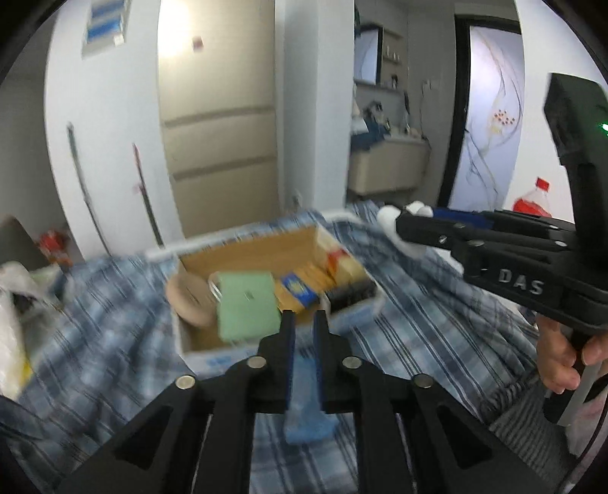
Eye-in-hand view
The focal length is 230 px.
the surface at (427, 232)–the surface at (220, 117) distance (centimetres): 101.0
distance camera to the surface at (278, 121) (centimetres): 143.2
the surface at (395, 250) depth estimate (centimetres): 36.3
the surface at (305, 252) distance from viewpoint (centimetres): 39.6
